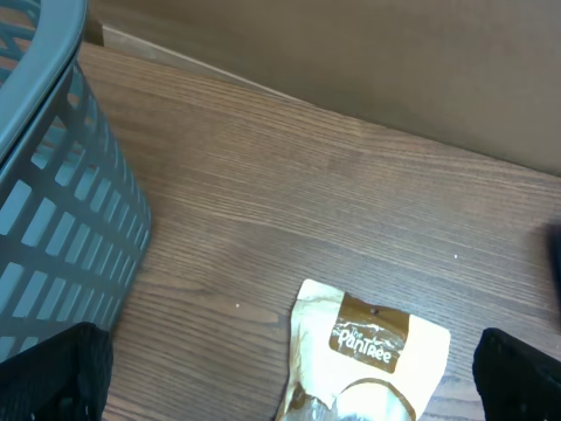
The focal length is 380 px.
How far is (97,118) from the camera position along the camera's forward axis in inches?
9.07

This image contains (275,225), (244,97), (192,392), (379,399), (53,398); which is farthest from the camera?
(244,97)

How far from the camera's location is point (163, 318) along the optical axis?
38.9 centimetres

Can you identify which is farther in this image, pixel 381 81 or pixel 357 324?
pixel 381 81

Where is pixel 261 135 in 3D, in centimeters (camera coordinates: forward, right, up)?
(46.8, -2.3, 9.3)

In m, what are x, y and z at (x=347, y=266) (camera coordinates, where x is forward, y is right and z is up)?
(0.408, 0.073, -0.060)

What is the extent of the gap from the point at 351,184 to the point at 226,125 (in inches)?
6.69

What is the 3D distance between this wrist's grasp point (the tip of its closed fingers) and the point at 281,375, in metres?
0.302

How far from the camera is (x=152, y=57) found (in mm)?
561

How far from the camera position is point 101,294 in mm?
302

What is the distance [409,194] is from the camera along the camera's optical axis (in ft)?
1.435

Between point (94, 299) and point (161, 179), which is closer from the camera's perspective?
point (94, 299)

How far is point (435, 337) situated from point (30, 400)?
0.370 metres

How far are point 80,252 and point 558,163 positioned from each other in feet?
1.614

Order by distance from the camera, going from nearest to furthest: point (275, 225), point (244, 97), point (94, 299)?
point (94, 299) → point (275, 225) → point (244, 97)

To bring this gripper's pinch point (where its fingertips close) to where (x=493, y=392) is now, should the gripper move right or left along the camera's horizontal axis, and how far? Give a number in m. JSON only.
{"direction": "right", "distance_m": 0.048}

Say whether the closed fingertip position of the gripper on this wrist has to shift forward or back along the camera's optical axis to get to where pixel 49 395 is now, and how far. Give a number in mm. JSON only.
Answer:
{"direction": "back", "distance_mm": 18}

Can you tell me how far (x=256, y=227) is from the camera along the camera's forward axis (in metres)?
0.425

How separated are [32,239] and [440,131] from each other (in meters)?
0.433

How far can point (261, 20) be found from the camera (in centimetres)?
43.1

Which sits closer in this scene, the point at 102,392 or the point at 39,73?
the point at 102,392

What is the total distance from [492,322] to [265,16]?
409mm

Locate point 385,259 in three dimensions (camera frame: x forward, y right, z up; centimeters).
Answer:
(41.0, 11.4, -5.3)

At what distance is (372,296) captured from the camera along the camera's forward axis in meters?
0.396

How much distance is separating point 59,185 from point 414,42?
0.337 m

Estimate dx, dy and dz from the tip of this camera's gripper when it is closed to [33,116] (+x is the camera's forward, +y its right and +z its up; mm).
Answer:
(60, -101, 72)

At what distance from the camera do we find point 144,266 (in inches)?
16.13
